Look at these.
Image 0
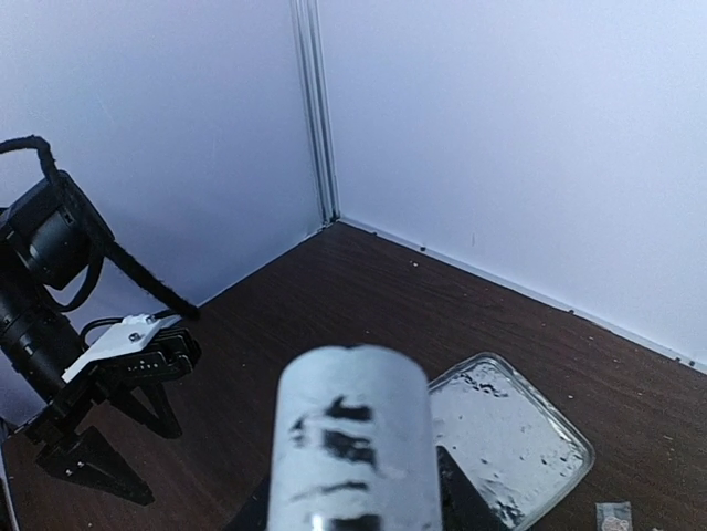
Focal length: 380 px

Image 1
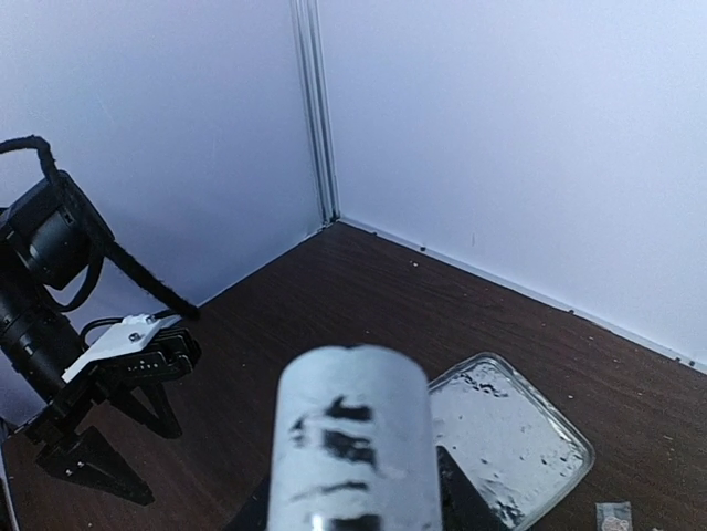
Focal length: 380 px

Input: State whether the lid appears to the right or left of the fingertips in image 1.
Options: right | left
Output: right
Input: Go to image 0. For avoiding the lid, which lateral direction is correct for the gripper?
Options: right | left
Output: left
